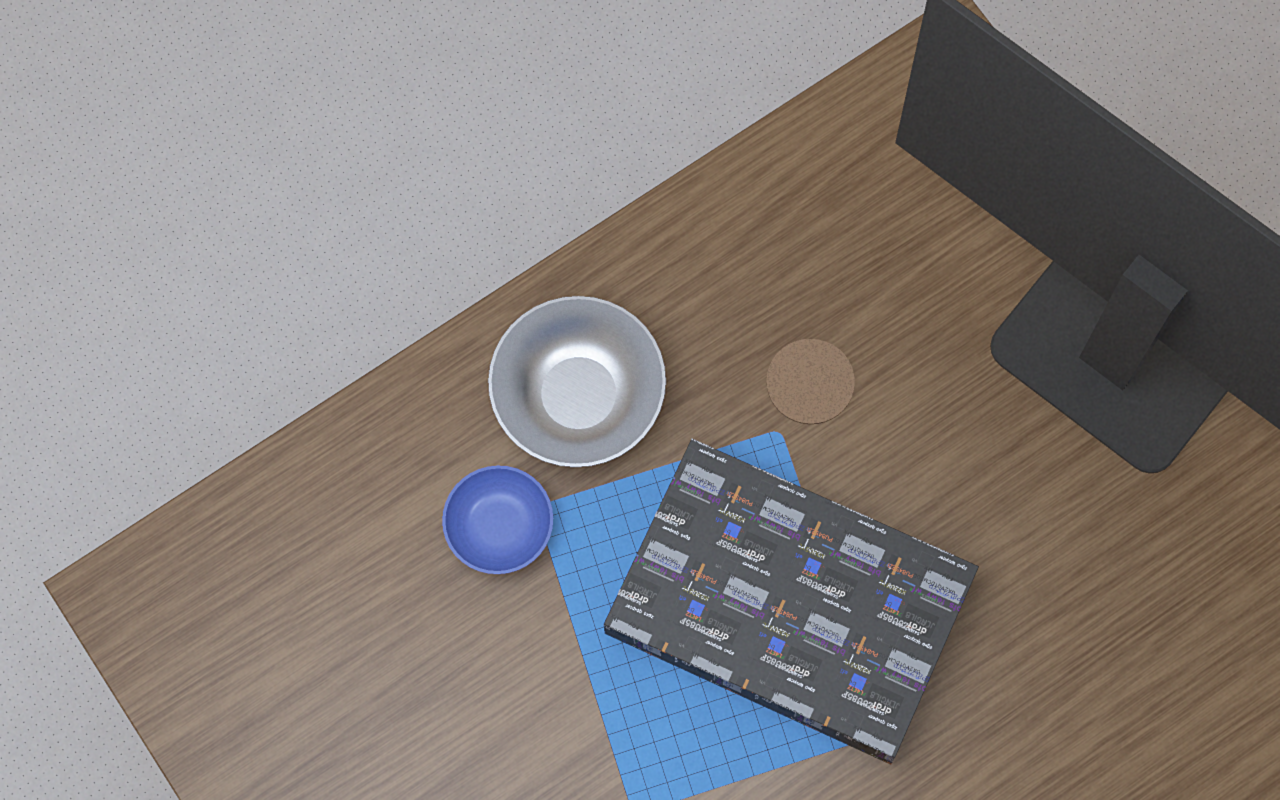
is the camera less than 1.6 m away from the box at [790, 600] No
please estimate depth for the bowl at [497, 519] Maybe 2.59 m.
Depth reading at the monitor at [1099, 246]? That's 2.42 m.
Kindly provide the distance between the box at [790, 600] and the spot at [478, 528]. It's about 0.32 m.
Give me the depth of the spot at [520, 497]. Somewhere near 2.60 m.
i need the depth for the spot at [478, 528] The spot at [478, 528] sits about 2.59 m away.
